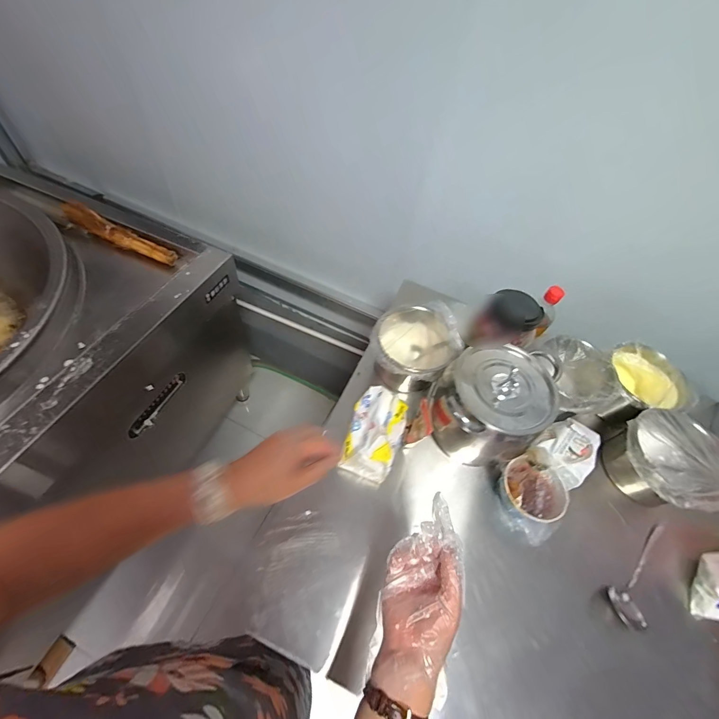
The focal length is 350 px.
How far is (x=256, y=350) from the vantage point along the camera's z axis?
1.432 meters

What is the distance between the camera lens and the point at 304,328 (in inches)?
56.65

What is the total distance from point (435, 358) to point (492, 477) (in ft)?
0.829

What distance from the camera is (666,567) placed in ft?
1.975

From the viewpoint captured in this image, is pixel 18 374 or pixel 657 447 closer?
pixel 657 447

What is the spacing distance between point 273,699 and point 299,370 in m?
1.109

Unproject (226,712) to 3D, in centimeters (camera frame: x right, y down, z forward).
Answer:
(-12.3, 32.5, 31.8)

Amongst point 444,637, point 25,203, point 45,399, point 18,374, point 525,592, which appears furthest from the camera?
point 25,203

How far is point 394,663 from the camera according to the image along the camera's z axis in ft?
1.037

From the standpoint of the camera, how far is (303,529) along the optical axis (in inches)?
22.12

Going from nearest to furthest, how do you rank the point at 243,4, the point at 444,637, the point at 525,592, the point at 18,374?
the point at 444,637 < the point at 525,592 < the point at 18,374 < the point at 243,4

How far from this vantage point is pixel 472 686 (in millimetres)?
488

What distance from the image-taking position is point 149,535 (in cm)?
32.4

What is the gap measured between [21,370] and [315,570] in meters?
0.698

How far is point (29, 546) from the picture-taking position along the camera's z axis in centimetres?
28.5

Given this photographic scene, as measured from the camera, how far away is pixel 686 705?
1.628 ft

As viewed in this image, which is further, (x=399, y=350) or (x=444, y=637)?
(x=399, y=350)

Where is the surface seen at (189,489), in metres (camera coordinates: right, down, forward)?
(-0.166, 0.126, 0.337)

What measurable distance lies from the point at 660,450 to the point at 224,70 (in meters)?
2.203

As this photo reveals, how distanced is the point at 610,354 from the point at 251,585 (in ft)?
2.552

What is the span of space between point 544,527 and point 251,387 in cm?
123.1

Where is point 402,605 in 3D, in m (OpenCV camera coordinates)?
(0.044, 0.251, 0.354)

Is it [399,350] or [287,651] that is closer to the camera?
[287,651]
